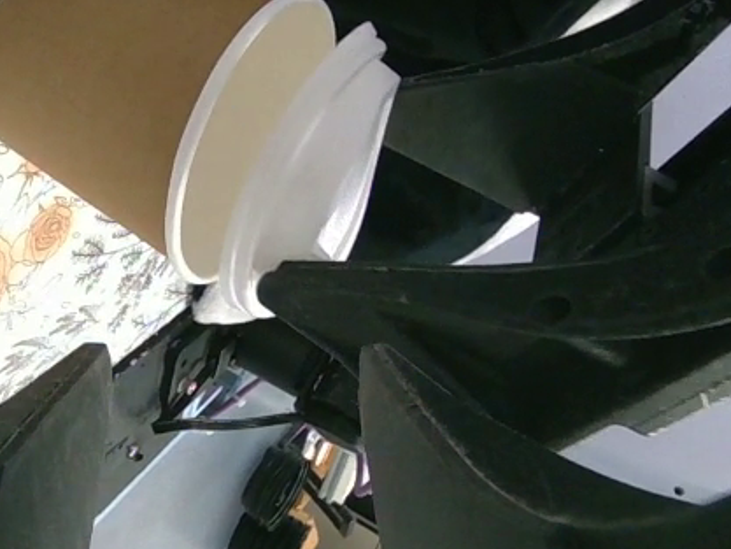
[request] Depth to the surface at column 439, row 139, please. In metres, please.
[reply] 0.256 metres or so.
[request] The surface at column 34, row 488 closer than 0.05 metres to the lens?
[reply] no
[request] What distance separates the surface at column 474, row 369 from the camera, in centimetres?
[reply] Approximately 19.0 centimetres.
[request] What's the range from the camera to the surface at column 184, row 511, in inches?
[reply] The depth is 26.0 inches.
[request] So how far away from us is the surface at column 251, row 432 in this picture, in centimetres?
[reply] It's 74.9 centimetres away.
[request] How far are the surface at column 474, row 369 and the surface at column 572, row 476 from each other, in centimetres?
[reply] ~10.7 centimetres
